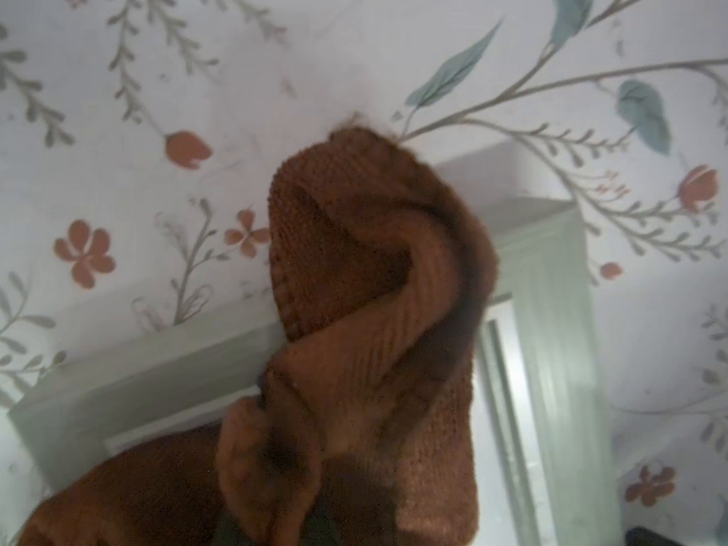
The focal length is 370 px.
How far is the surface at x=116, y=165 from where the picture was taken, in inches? 3.5
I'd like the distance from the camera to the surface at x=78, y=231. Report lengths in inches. 3.5
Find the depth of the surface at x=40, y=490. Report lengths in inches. 4.0
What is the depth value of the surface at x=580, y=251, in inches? 4.1
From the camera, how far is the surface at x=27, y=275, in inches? 3.5
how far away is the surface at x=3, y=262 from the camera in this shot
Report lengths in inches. 3.4
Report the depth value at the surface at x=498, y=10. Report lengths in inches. 4.1
